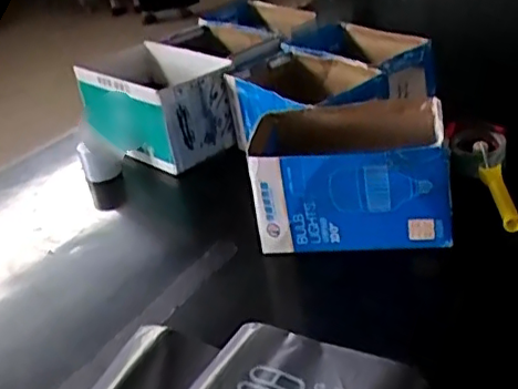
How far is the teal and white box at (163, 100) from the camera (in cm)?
128.5
